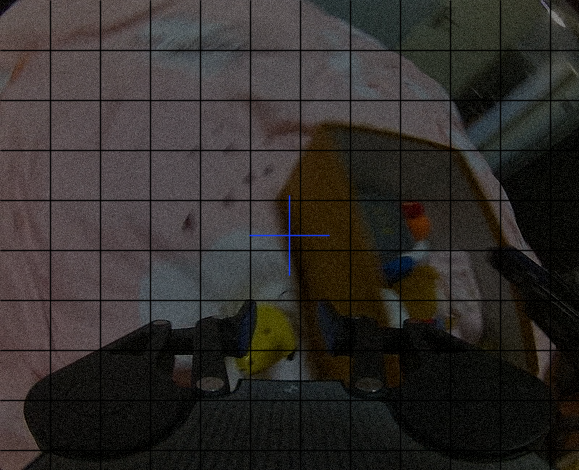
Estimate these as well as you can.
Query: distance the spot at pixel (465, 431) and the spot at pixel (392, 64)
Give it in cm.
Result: 115.0 centimeters
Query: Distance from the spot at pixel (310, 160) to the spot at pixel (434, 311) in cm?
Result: 16.9 centimeters
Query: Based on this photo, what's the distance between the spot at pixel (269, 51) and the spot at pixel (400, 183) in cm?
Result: 26.9 centimeters
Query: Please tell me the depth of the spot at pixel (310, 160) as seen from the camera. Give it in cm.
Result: 20.0 centimeters
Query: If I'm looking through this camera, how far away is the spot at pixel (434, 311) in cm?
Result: 21.1 centimeters
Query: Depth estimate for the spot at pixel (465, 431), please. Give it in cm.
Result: 3.7 centimeters
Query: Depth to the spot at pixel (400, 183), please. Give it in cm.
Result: 31.6 centimeters
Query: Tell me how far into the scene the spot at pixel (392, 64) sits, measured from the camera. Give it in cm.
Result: 83.6 centimeters
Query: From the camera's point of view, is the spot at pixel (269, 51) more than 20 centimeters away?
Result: yes
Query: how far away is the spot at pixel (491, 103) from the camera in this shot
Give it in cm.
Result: 287.5 centimeters
